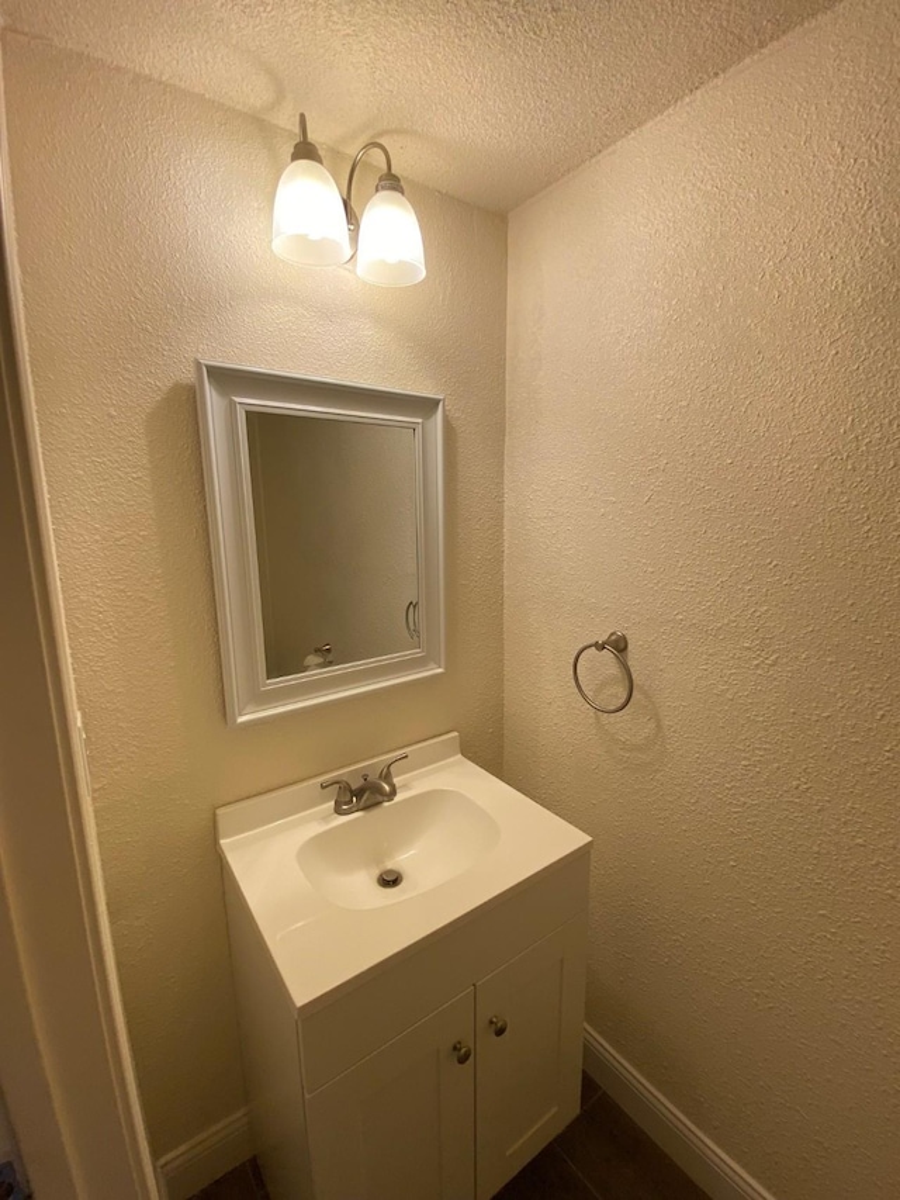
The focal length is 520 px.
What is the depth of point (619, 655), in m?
1.168
